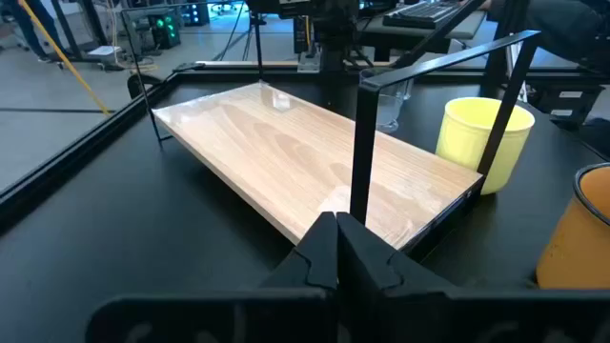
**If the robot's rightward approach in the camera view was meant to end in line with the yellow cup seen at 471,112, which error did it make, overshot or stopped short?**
stopped short

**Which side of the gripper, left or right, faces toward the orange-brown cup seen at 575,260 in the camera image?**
right

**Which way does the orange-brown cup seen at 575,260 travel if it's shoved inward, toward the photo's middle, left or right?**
left

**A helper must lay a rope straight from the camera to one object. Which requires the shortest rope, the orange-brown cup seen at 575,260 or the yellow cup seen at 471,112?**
the orange-brown cup

